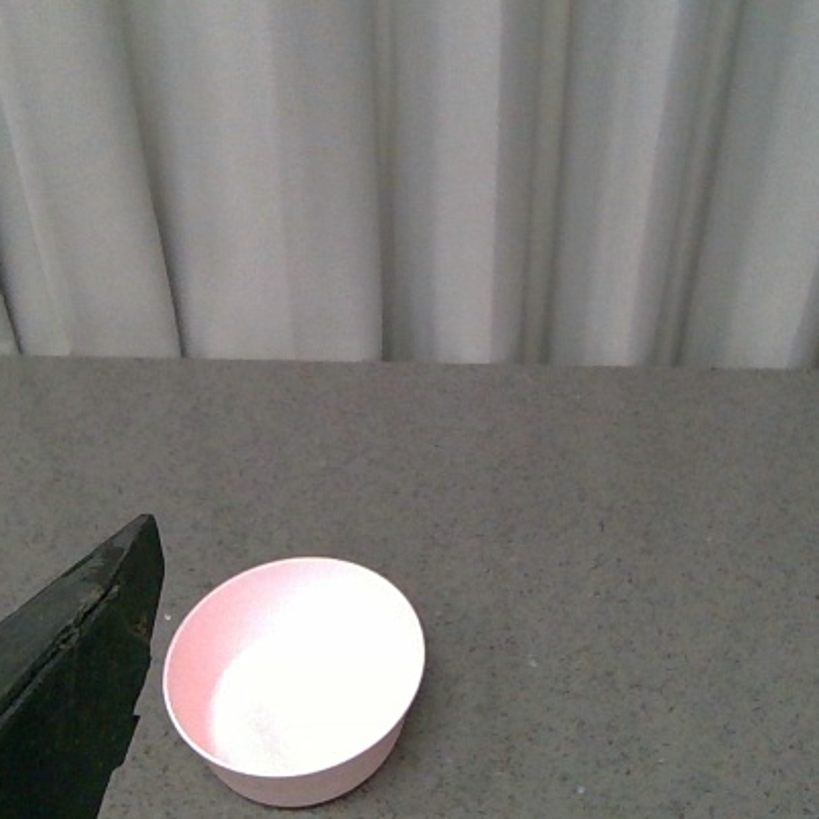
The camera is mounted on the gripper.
wrist frame vert delta from the tool axis to the bowl @ x=293, y=679 ... 28.9 cm down
the bowl @ x=293, y=679 left-right relation to gripper ... Left
the bowl @ x=293, y=679 camera range ... 42.2 cm
